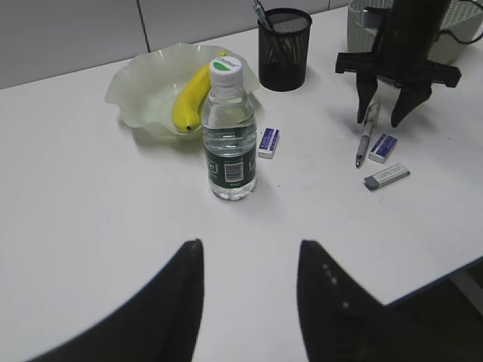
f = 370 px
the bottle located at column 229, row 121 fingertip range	0.25 meters
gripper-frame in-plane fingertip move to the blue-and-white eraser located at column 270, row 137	Right by 0.03 meters, down by 0.07 meters
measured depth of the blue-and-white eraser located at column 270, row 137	0.51 meters
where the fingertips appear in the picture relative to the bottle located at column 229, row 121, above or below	Below
